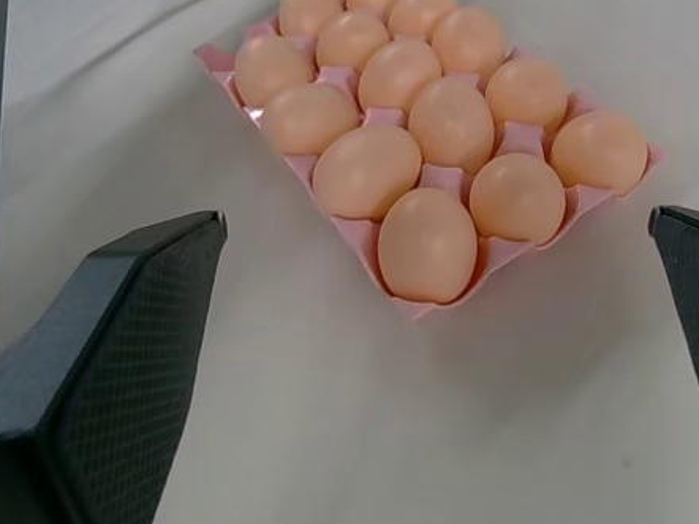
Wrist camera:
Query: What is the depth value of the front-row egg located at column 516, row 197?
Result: Approximately 25.4 centimeters.
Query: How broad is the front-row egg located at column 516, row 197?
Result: Approximately 3.9 centimeters.
